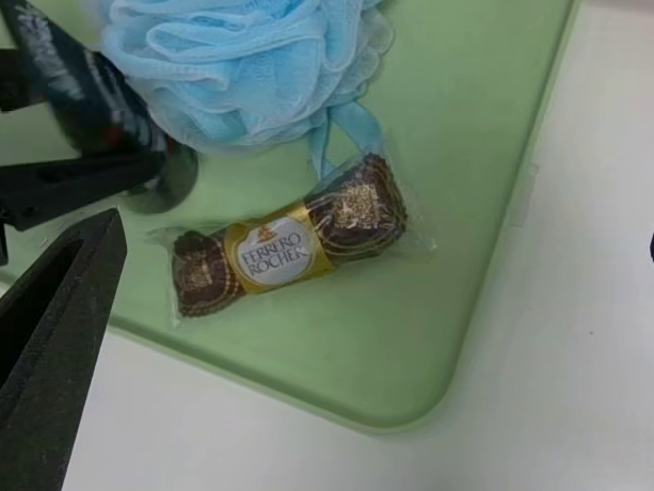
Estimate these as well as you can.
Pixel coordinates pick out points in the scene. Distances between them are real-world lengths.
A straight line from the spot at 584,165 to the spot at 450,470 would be 14.9 centimetres long.
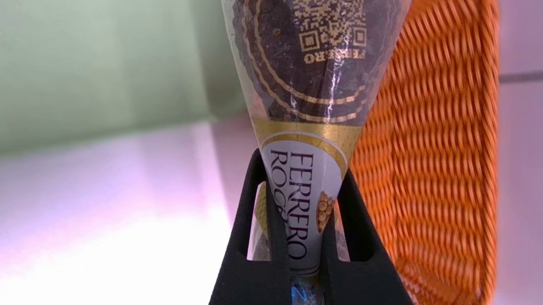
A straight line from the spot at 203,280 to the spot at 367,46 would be 25.4 centimetres long.
